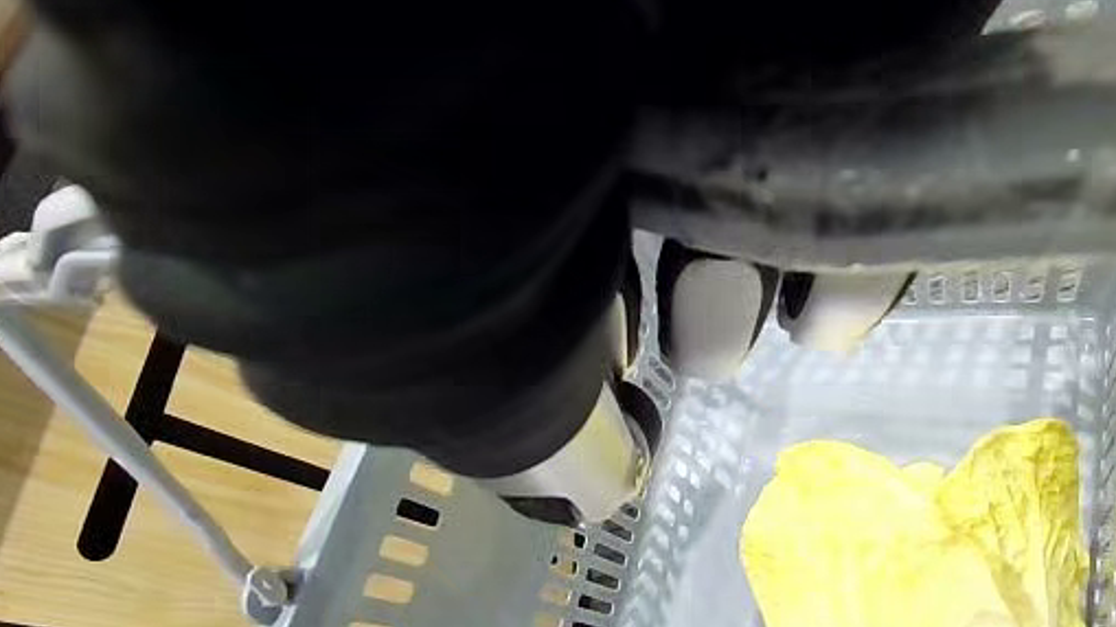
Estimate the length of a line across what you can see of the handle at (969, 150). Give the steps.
Physical size ~ 1.7 cm
Edge pixels: (964, 46), (975, 260)
Apparent size = sqrt((975 - 964)**2 + (260 - 46)**2) = 214 px
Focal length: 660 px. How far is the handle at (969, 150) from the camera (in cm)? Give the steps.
Distance = focal length * physical size / apparent size = 660 * 1.7 / 214 = 5.2 cm
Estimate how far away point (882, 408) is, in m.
0.32
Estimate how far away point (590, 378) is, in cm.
7.7
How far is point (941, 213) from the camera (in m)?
0.05
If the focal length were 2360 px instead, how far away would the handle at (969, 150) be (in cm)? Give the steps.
Distance = focal length * physical size / apparent size = 2360 * 1.7 / 214 = 18.7 cm
